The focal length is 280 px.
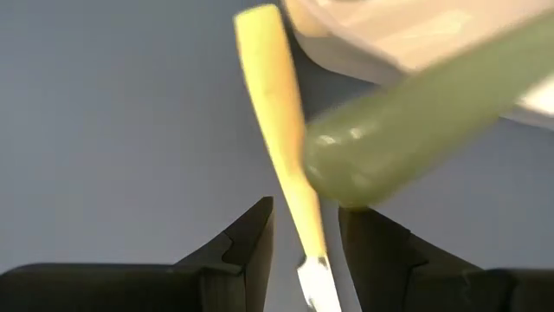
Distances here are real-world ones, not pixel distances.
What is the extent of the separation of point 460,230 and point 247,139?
0.382 feet

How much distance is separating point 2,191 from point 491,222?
0.802ft

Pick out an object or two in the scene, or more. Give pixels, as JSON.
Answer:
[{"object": "green handle", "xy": [407, 121]}]

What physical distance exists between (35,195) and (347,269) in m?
0.16

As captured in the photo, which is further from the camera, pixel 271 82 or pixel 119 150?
pixel 119 150

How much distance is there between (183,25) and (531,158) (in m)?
0.17

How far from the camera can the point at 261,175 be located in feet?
0.44

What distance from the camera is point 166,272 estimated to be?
3.5 cm

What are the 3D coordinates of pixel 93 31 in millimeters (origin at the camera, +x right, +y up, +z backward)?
(-81, 56, -121)

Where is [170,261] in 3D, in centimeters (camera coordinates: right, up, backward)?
(-5.7, -5.3, -14.5)

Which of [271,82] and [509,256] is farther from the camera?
[509,256]

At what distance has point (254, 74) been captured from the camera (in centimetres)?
10.7

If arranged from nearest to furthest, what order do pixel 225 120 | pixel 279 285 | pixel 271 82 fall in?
pixel 271 82, pixel 225 120, pixel 279 285

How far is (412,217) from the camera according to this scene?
0.14m

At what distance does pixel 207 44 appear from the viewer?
0.12 meters

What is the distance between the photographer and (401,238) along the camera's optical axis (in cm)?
7.1

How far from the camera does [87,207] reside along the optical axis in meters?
0.14

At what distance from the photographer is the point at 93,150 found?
0.13m
